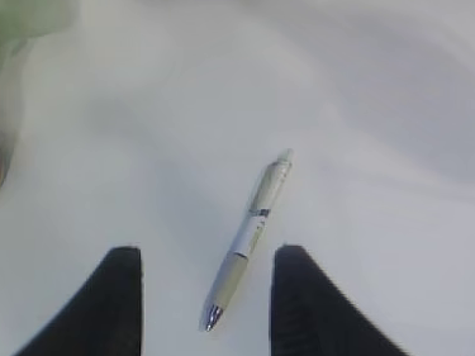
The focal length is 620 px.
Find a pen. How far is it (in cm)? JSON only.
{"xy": [242, 248], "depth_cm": 43.6}
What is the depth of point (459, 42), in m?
0.56
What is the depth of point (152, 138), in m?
0.47
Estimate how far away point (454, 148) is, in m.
0.51
